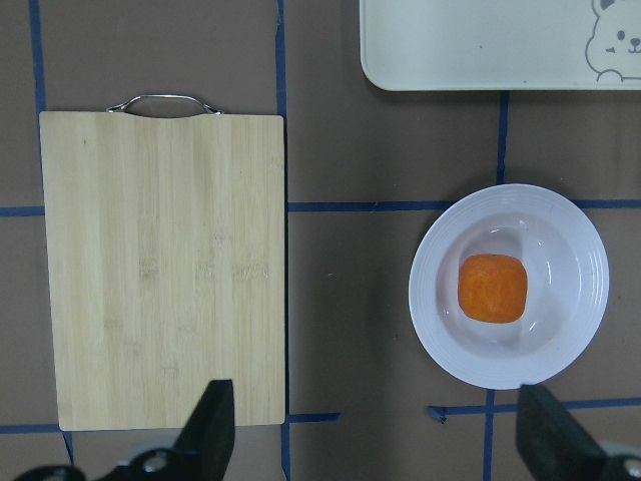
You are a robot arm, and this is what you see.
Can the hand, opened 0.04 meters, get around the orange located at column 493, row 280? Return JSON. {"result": false}
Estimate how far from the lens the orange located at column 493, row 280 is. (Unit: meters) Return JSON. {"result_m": 0.473}
